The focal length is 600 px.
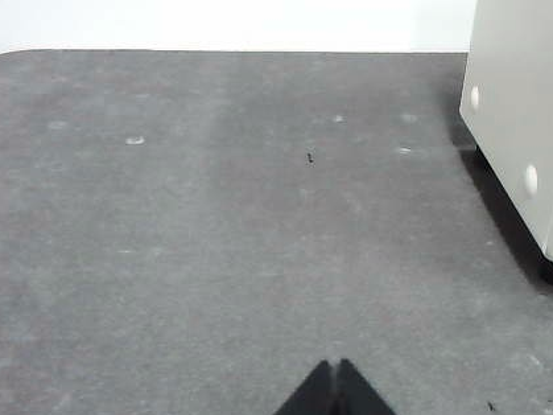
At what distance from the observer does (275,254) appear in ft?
1.194

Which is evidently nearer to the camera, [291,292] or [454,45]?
[291,292]

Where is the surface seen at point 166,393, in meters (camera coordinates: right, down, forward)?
(-0.049, 0.084, 0.274)

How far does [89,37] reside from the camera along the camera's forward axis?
27.96 inches

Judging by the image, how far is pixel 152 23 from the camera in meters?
0.700

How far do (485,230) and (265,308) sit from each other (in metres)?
0.158

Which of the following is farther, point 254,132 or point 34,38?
point 34,38

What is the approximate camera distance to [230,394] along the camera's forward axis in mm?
271

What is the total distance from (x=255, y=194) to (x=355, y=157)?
0.097 metres

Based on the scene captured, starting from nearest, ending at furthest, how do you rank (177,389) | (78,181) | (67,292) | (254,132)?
(177,389), (67,292), (78,181), (254,132)

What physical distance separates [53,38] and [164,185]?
1.187ft

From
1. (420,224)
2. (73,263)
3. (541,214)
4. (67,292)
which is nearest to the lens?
(541,214)

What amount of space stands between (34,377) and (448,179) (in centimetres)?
30.2

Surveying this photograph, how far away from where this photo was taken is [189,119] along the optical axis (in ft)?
1.791

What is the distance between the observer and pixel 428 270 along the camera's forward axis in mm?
346

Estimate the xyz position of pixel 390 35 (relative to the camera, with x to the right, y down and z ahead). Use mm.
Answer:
(133, -202, 704)

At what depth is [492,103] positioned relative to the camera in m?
0.388

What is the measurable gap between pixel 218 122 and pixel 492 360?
13.24 inches

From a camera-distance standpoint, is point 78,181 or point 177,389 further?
point 78,181

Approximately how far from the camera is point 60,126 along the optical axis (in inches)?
21.02

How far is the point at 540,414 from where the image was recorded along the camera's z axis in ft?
0.829

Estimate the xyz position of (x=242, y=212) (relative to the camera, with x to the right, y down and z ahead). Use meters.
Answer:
(-0.023, 0.003, 0.408)

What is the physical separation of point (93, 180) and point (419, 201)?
0.768ft
